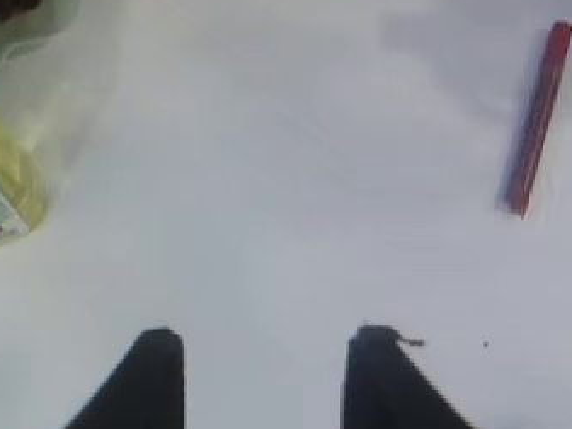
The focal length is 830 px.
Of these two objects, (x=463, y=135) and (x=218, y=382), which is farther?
(x=463, y=135)

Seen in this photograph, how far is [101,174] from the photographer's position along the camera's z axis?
1.630 ft

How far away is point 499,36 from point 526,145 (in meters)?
0.077

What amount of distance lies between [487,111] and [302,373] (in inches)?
7.76

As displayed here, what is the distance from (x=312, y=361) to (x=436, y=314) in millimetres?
77

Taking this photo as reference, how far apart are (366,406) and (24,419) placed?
15.76 inches

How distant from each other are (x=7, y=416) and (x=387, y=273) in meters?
0.226

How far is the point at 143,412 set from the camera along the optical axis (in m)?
0.094

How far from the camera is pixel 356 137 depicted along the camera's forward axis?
1.681 ft

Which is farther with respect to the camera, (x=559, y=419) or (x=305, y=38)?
(x=305, y=38)

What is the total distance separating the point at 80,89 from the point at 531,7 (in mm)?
292

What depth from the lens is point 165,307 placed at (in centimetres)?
48.0

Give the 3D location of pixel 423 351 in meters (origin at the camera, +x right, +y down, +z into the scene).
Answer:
(0.077, 0.077, 0.484)

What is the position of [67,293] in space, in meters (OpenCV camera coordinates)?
(-0.125, 0.045, 0.478)

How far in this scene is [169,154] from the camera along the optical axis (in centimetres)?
50.2

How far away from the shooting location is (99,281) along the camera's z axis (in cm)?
48.1

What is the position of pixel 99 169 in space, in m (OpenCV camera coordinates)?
(-0.112, -0.027, 0.498)

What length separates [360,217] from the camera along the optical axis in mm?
500

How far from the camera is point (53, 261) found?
1.582 ft

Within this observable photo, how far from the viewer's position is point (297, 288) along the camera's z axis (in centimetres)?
48.7
